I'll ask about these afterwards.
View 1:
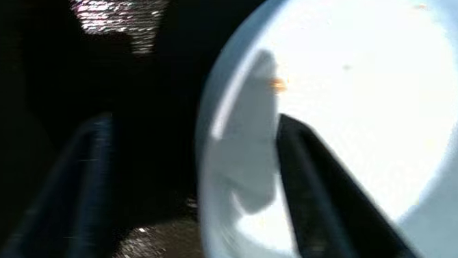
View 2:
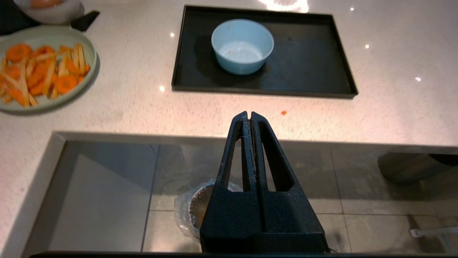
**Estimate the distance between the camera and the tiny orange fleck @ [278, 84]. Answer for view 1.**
Its depth is about 13.5 cm.

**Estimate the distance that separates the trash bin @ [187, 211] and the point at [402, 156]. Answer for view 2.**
Somewhere around 106.2 cm.

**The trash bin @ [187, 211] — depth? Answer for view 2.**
Roughly 85.6 cm.

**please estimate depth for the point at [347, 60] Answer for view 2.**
The depth is 50.2 cm.

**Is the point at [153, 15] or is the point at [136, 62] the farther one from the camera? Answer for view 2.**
The more distant is the point at [153, 15].

